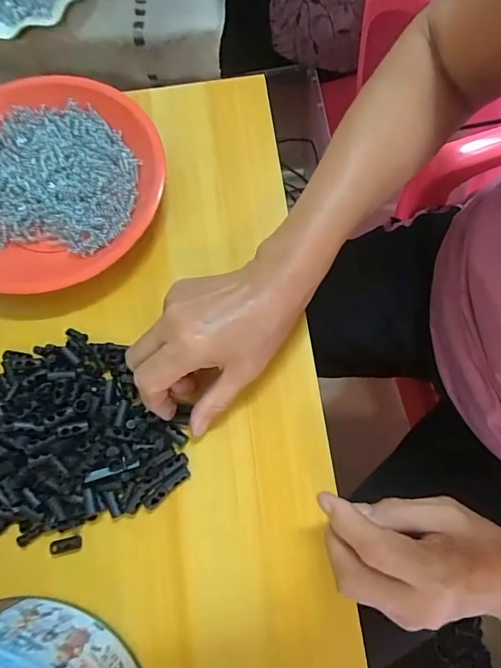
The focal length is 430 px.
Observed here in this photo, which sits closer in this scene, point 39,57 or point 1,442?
point 1,442

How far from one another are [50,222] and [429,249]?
34.4 cm

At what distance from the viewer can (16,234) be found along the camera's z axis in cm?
41.4

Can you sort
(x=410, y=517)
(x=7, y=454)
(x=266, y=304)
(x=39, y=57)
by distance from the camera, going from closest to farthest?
(x=410, y=517)
(x=266, y=304)
(x=7, y=454)
(x=39, y=57)

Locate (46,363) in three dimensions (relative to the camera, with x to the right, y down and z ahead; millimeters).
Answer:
(-141, 24, 371)

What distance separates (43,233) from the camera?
16.17 inches

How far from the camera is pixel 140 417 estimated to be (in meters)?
0.34

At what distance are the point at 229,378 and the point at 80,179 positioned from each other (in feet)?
0.72

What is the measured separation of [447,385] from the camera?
0.40 meters

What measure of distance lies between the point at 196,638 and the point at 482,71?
45.2 centimetres

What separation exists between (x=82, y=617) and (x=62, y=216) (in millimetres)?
302

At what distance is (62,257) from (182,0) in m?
0.33

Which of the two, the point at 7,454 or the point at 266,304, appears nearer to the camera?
the point at 266,304

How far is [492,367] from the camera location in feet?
1.01

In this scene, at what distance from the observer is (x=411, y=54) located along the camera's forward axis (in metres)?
0.30

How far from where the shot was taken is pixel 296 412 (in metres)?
0.35

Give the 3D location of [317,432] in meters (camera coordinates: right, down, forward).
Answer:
(0.063, 0.082, 0.348)

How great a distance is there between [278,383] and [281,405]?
19 mm

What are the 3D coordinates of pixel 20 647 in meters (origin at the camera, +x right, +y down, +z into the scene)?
(-0.120, 0.179, 0.278)

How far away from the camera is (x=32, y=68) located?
55.5 centimetres

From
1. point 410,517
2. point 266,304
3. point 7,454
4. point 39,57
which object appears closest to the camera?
point 410,517

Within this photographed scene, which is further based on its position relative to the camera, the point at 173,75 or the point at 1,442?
the point at 173,75

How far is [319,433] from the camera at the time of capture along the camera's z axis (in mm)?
348
